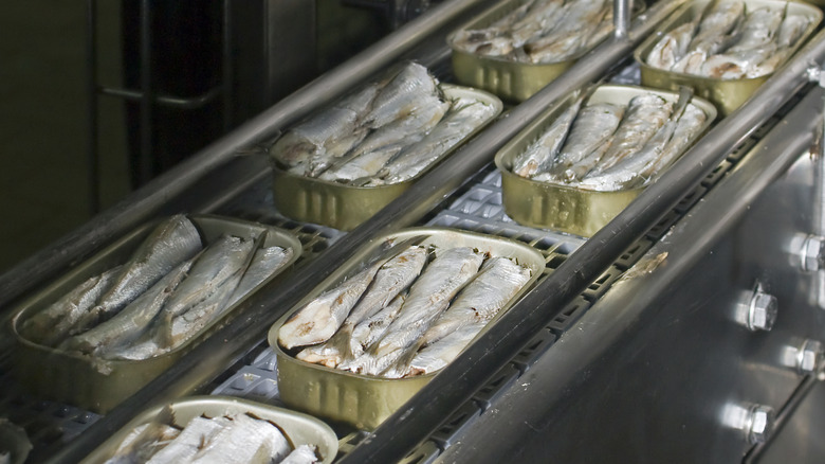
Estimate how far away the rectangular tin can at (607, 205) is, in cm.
84.4
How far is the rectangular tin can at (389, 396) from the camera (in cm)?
70.9
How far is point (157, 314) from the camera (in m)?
0.710
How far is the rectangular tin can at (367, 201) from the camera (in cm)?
84.2
